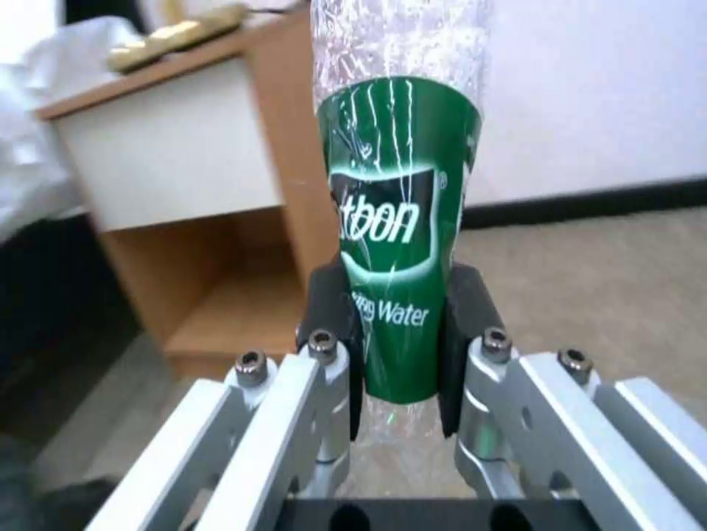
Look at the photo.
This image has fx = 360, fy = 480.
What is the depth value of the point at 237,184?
roughly 19.4in

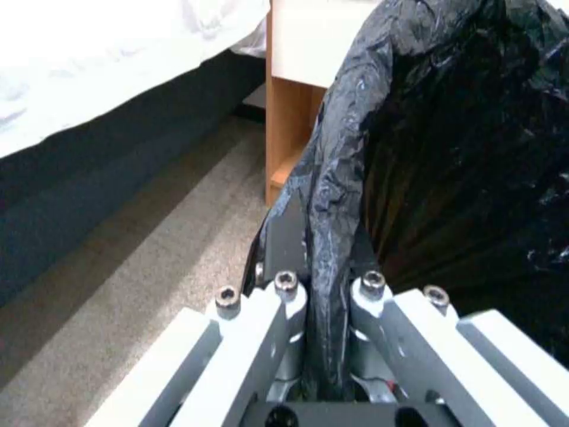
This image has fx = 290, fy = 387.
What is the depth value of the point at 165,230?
roughly 29.3in

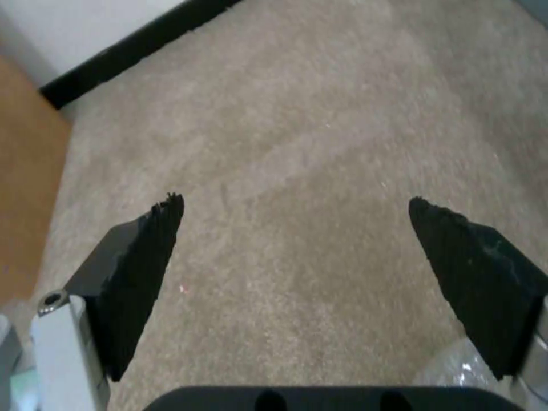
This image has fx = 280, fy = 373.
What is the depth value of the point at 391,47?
roughly 17.4in

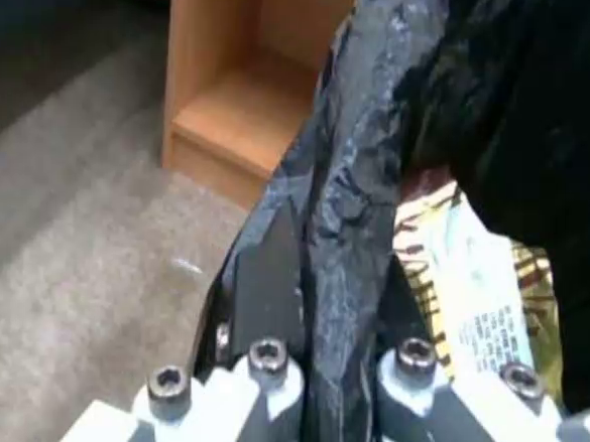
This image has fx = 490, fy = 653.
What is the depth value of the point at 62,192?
roughly 25.9in

